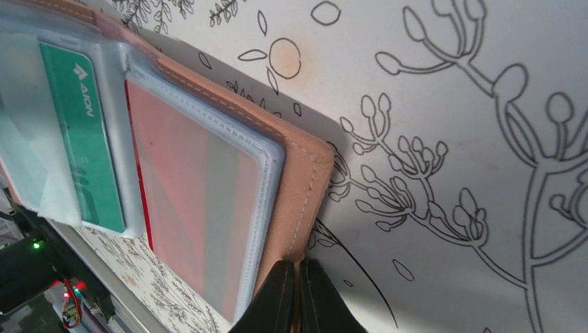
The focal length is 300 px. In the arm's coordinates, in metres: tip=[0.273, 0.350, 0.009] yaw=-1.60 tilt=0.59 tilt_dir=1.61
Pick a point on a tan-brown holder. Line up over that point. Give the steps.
Tan-brown holder: at (309, 152)
Going straight down, the gripper lands at: (305, 269)
Gap right in the picture ≈ 0.005 m
Gap up in the picture ≈ 0.045 m
Picture right, in the arm's axes = (cos(yaw), sin(yaw)) = (cos(-1.60), sin(-1.60)) = (-0.029, -1.000)
Picture up, in the arm's axes = (-sin(yaw), cos(yaw)) = (1.000, -0.029)
Move = gap right × picture right + gap up × picture up = 0.005 × (-0.029, -1.000) + 0.045 × (1.000, -0.029) = (0.045, -0.006) m
Target = tip + move = (0.273, 0.350) + (0.045, -0.006) = (0.318, 0.344) m
Length of the move = √(0.045² + (-0.006)²) = 0.045 m
Already lined up (within 0.02 m)? 0.045 ≥ 0.02, so no
